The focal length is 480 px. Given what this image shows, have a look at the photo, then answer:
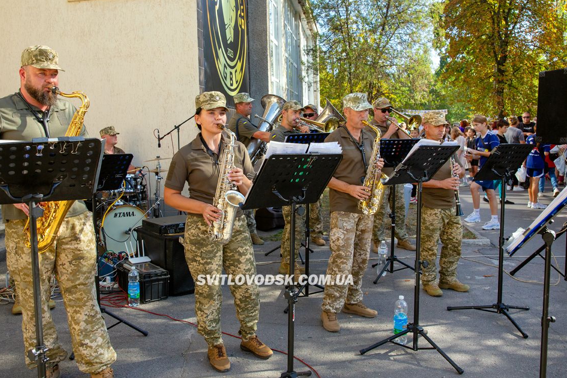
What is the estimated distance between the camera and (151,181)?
960cm

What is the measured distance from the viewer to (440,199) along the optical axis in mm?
5881

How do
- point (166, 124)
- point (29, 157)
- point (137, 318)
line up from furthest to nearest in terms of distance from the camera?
point (166, 124), point (137, 318), point (29, 157)

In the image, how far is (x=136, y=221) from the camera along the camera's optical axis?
751 cm

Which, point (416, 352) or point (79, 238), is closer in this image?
point (79, 238)

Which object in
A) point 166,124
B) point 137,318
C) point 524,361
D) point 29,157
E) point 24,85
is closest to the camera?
point 29,157

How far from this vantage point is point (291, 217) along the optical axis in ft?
12.1

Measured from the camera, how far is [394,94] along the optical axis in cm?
2356

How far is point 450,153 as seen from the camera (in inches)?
182

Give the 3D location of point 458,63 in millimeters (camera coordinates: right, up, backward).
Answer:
(7383, 5305, -20205)

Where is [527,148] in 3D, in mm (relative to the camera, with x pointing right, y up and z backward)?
(2705, 447, -5333)

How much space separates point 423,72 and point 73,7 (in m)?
16.7

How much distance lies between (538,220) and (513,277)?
12.7 feet

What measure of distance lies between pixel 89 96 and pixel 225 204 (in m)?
6.97

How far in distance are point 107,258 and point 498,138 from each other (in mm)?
8221

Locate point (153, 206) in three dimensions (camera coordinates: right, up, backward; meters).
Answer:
(-2.17, -0.29, -7.97)

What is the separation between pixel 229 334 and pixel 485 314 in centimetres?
287

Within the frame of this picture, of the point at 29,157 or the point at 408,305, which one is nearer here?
the point at 29,157

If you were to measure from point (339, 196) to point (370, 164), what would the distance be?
0.48m

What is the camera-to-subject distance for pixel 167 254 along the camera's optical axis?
6.08m

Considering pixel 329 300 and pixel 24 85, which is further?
pixel 329 300

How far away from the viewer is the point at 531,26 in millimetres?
18101

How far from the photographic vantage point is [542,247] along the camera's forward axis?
14.2 ft
